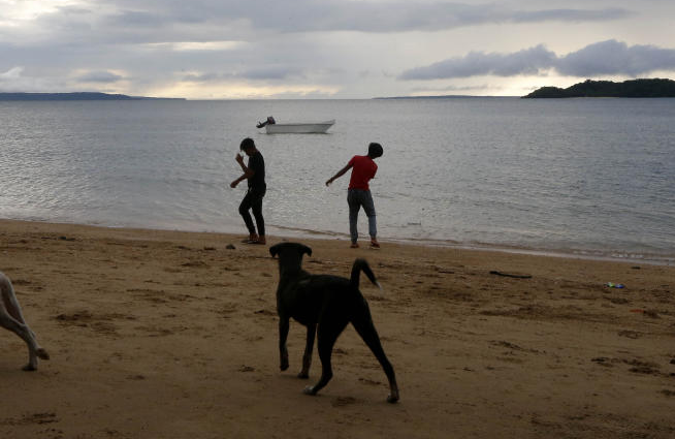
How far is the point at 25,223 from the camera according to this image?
17.3m

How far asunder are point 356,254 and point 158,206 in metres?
11.8

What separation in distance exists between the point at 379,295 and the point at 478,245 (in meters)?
8.81

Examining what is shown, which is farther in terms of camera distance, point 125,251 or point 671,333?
point 125,251

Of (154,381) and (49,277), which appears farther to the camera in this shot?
(49,277)

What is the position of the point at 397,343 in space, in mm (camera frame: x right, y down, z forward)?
(555, 1144, 6785)

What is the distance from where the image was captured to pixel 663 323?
8.55 m

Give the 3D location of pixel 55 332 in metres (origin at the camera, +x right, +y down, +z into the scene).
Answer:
(-2.52, 1.01, 6.41)

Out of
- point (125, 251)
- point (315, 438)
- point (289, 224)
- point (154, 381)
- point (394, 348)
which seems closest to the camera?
point (315, 438)

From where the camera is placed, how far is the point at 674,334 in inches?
316

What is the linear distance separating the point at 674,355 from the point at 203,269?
6.13 metres

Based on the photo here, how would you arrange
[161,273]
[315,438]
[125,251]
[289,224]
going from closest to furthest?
[315,438], [161,273], [125,251], [289,224]

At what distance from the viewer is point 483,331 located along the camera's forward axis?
297 inches

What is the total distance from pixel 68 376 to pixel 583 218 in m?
19.4

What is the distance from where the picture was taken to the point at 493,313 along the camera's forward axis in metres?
8.52

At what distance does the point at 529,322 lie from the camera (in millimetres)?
8134

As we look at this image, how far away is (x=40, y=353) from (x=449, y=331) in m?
3.97

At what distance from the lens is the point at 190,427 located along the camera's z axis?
175 inches

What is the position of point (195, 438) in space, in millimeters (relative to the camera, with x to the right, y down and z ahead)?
(-836, 1284, 4271)

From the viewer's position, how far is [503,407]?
5163 mm

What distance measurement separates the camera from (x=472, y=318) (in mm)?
8131

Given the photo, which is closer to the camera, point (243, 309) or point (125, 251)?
point (243, 309)

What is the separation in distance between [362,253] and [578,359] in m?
7.12
